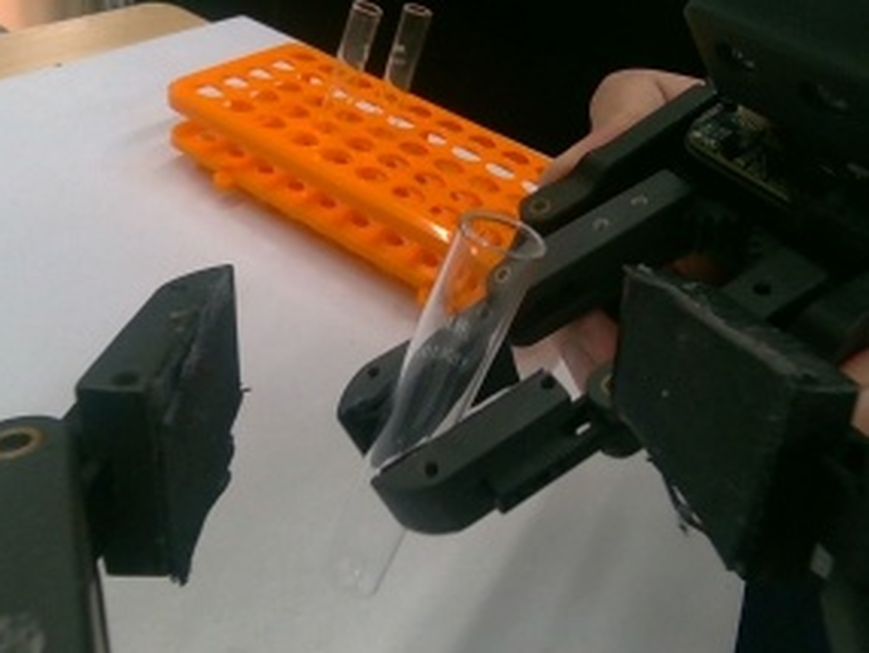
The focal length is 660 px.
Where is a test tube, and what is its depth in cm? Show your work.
Pixel: (487, 299)
Endpoints: (396, 387), (459, 416)
Size in the image = sqrt((459 - 396)^2 + (416 - 387)^2) = 69 px
Actual size: about 1.3 cm
Depth = focal length * actual size / size in the image = 660 * 1.3 / 69 = 12.4 cm
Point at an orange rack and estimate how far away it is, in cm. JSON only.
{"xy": [353, 159], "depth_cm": 34.6}
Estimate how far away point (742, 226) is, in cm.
13.9
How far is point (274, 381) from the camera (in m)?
0.288
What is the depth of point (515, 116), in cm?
111.8
